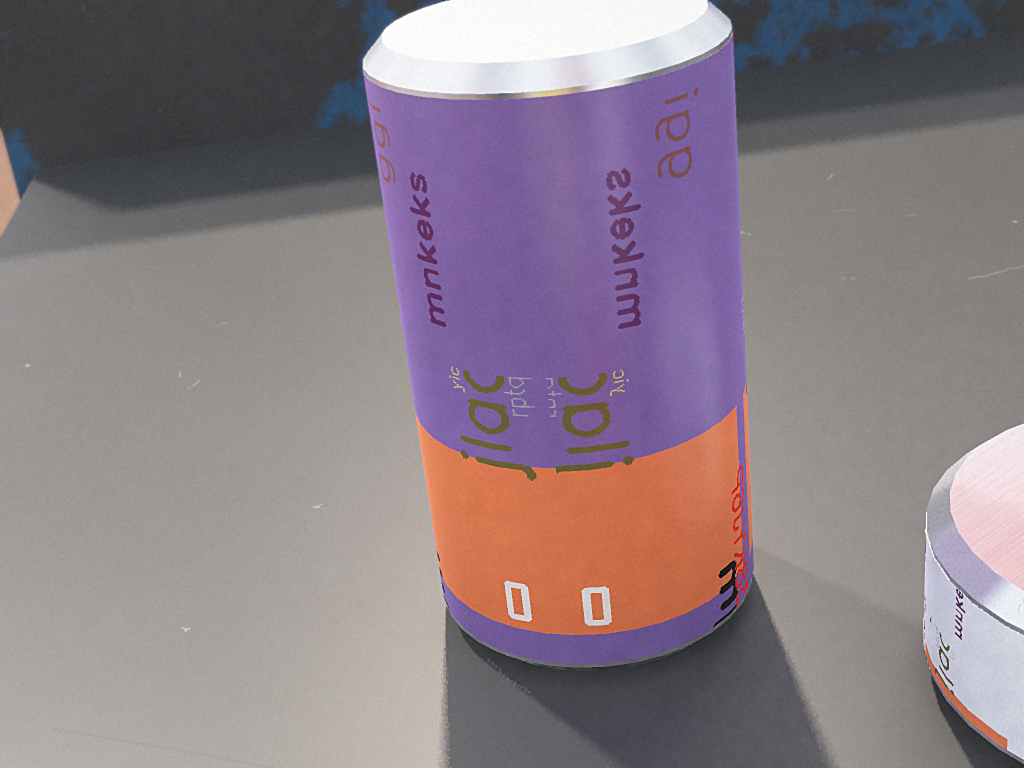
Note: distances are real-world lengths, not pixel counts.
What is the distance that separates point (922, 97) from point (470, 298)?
1.310 ft

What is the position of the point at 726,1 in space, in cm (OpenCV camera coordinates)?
(9.5, -16.9, 65.0)

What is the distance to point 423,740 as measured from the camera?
277 mm

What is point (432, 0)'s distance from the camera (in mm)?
634

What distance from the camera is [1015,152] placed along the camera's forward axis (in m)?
0.530

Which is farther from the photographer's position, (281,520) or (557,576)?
(281,520)

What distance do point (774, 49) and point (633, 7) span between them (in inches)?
16.54

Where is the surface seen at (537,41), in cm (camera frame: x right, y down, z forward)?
(0.4, -5.7, 24.7)

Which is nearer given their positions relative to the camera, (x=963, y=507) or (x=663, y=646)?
(x=963, y=507)

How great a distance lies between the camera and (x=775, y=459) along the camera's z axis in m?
0.356

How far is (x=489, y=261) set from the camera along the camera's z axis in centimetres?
25.0

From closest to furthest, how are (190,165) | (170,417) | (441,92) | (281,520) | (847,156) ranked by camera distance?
(441,92)
(281,520)
(170,417)
(847,156)
(190,165)

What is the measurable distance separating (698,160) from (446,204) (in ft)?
0.142

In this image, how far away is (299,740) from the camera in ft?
0.923

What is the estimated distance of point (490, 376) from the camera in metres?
0.261

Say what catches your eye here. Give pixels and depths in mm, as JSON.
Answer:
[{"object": "can", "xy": [572, 316], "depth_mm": 252}]

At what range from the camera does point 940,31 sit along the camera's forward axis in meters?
0.667
